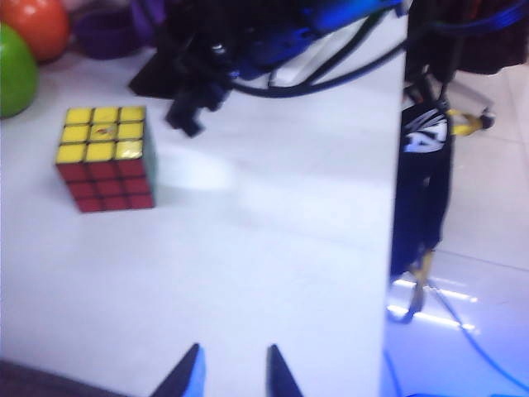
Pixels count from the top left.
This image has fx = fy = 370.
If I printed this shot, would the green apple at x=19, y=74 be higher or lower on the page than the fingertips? Higher
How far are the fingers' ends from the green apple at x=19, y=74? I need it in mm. About 349 mm
